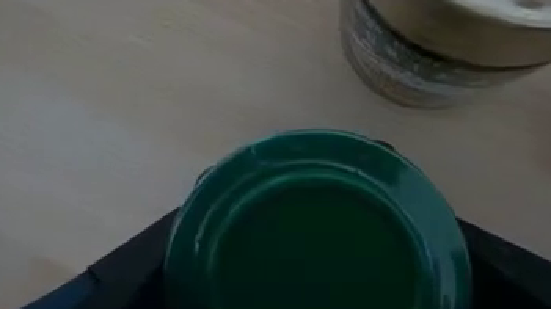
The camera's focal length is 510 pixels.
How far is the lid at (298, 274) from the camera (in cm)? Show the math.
True size ≈ 4.3 cm
Endpoints: (165, 274), (468, 274)
Size in pixels = 468 − 165 = 303 px
Depth = focal length × true size / size in pixels = 510 × 4.3 / 303 = 7.2 cm
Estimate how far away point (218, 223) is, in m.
0.074
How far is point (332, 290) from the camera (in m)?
0.071
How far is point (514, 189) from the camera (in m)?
0.173
